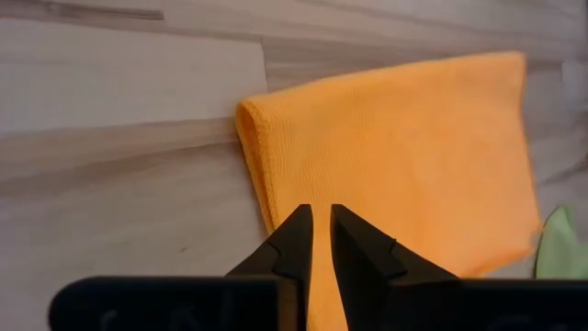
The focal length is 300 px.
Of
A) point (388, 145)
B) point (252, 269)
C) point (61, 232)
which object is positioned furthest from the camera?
point (388, 145)

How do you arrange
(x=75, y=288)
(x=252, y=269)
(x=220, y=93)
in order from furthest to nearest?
(x=220, y=93)
(x=252, y=269)
(x=75, y=288)

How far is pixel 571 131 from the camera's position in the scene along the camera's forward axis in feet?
1.245

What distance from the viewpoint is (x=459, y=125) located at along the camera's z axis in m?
0.254

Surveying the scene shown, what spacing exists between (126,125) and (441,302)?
140 mm

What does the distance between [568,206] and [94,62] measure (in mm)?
502

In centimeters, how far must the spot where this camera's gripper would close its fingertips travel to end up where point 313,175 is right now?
6.8

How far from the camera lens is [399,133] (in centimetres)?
21.5

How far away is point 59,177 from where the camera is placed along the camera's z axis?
122 millimetres

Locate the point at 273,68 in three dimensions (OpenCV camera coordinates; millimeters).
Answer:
(-13, -58, 171)

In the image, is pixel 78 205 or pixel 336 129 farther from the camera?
pixel 336 129

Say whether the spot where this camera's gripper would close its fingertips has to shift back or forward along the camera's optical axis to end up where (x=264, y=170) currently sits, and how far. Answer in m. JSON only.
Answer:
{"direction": "forward", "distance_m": 0.048}

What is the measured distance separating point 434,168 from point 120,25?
8.84 inches

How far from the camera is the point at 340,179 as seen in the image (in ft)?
0.612

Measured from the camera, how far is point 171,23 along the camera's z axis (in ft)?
0.474

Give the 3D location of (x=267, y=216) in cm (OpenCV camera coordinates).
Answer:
(-1.6, 2.6, 16.3)

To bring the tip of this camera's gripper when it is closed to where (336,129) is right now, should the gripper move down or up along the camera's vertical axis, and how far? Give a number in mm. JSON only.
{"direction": "up", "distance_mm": 43}

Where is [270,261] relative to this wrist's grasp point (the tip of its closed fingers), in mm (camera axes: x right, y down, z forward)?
(-16, 1, -46)

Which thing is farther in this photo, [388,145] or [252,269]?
[388,145]

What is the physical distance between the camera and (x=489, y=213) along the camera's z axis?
27.5cm

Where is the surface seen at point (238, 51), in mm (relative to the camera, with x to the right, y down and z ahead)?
(-31, -64, 161)

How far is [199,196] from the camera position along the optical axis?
0.492 ft

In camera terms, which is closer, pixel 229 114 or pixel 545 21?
pixel 229 114

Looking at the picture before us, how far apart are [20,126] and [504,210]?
36.2cm

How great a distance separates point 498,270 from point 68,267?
13.32 inches

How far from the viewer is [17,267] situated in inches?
4.53

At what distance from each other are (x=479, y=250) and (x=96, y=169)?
29.2 cm
